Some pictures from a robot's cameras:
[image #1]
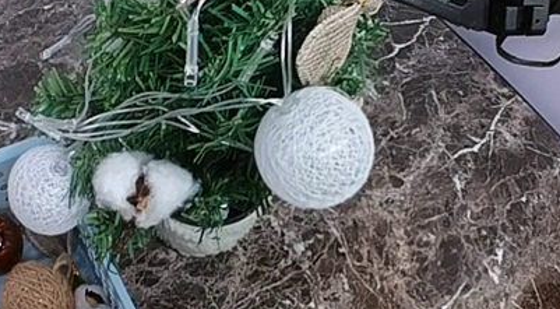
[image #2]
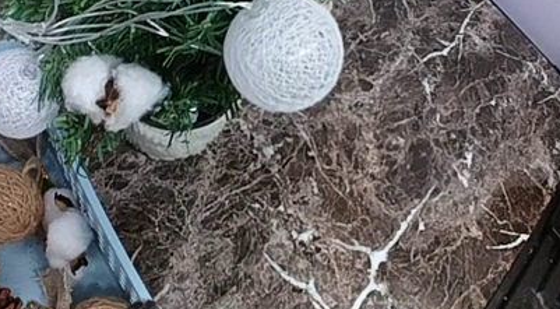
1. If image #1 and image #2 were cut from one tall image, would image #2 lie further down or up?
down
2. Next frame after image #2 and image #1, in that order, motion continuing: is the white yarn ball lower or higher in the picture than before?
lower
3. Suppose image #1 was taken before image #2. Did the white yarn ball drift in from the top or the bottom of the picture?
the bottom
